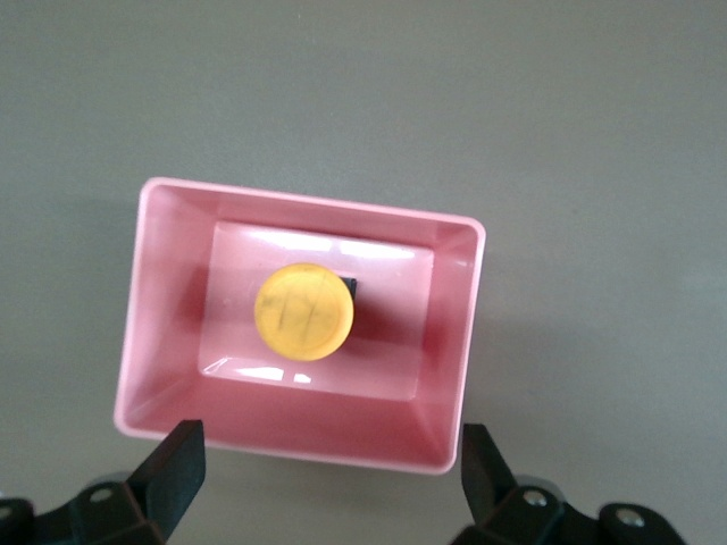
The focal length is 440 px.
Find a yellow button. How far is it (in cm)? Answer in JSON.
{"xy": [302, 310], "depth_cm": 16.9}
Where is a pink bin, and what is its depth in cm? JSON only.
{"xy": [453, 342], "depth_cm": 19.6}
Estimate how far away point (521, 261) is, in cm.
25.3
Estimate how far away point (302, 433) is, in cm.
20.6
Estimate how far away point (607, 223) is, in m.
0.253
